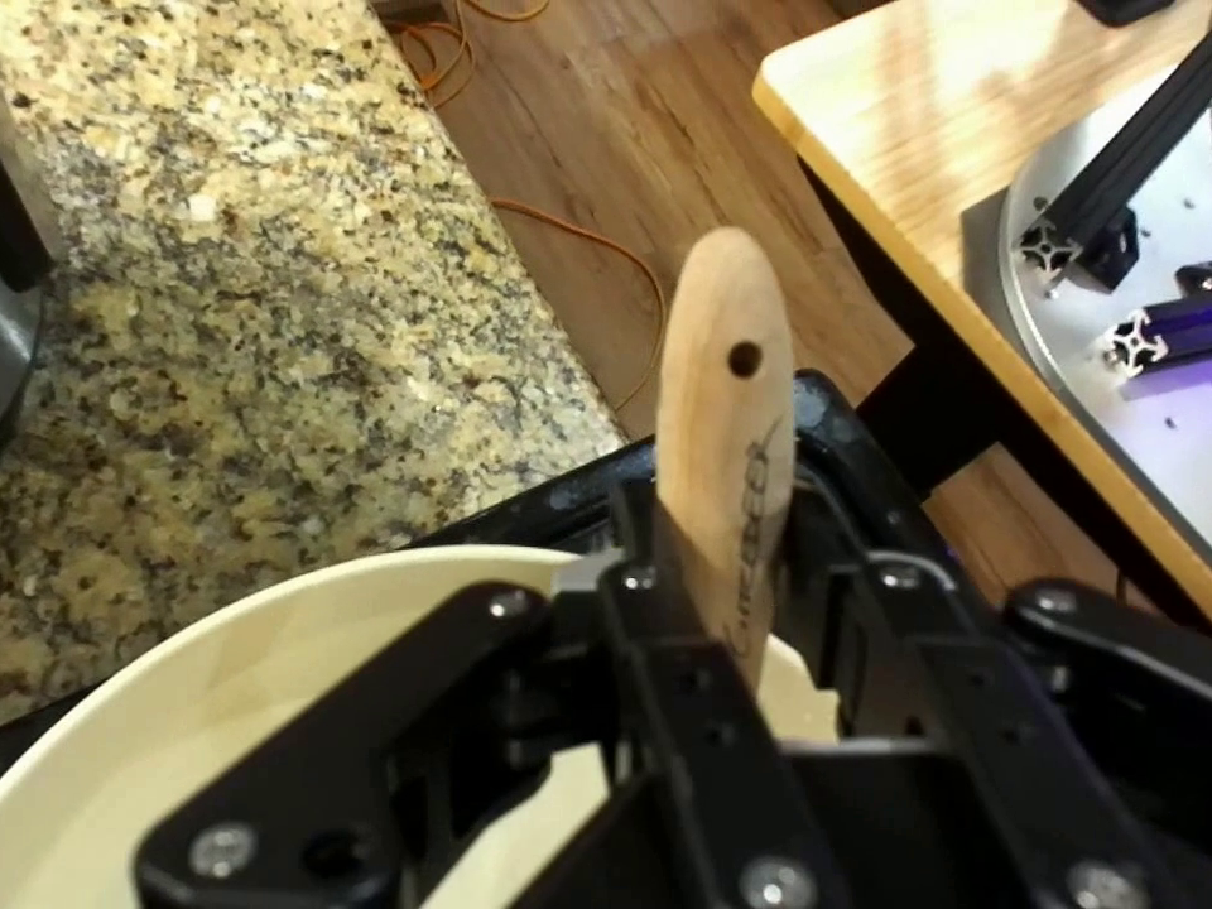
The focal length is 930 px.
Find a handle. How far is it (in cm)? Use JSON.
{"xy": [727, 443], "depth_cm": 14.6}
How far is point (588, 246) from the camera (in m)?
1.545
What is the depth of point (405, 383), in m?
0.417
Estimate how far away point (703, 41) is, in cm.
180.2
